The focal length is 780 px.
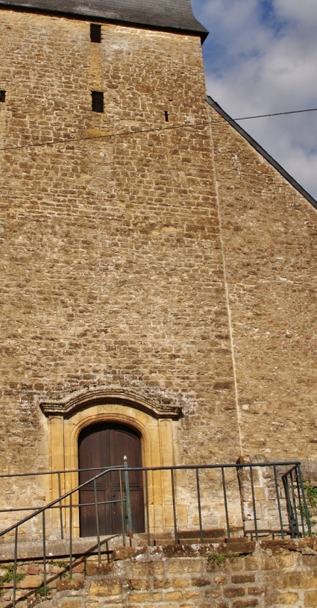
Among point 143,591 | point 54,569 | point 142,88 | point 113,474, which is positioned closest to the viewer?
point 143,591

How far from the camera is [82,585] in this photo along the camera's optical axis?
7.55 meters

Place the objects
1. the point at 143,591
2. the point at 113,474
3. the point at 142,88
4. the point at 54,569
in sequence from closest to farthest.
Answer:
the point at 143,591 → the point at 54,569 → the point at 113,474 → the point at 142,88

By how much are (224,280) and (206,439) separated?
2.82m

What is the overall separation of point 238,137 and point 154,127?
1716 millimetres

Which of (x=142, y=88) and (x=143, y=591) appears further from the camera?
(x=142, y=88)

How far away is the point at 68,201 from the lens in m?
13.5

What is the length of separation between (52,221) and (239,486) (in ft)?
17.5

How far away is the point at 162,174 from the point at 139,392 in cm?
412

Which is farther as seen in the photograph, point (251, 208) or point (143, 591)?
point (251, 208)

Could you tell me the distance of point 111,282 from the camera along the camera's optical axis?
43.5ft

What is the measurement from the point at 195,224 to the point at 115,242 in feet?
5.17

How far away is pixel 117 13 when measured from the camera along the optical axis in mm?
15289

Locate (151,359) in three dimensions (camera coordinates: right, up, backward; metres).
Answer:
(-0.13, -0.90, -13.05)

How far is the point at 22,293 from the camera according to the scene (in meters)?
12.7

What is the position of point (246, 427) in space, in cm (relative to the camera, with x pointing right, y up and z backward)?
(143, -200, -1308)

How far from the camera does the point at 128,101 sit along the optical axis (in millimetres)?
14574

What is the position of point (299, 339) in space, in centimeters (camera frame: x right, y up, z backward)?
(245, -61, -1383)

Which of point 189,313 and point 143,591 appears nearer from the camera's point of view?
point 143,591

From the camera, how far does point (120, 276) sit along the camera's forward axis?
43.8 ft

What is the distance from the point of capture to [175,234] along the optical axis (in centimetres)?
1394

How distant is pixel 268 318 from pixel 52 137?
502cm

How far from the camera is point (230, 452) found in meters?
12.9
